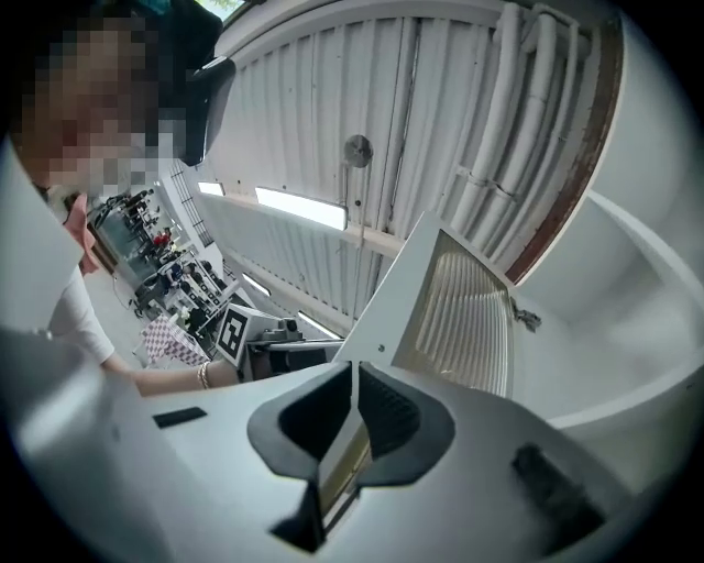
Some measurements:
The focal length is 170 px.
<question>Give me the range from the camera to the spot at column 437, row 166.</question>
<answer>1.01 metres</answer>
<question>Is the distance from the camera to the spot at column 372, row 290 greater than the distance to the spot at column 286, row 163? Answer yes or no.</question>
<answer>yes</answer>
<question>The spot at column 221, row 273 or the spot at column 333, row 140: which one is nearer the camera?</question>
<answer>the spot at column 333, row 140</answer>
